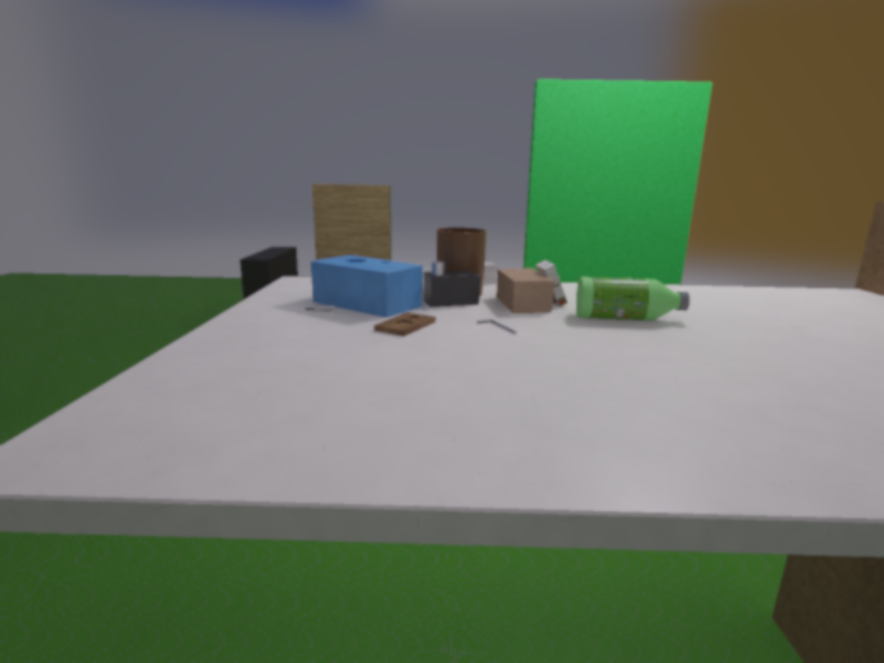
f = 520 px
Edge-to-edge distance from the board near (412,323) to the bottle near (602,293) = 220 mm
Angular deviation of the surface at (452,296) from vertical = 0 degrees
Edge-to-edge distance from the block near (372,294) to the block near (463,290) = 12 mm
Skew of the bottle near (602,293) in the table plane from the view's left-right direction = 5 degrees
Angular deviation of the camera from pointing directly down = 73 degrees
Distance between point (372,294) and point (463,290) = 160 mm
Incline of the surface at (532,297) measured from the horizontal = 90 degrees
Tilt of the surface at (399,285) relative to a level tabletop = 90 degrees
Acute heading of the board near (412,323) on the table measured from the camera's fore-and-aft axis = 29 degrees
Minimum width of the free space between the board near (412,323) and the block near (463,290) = 73 mm
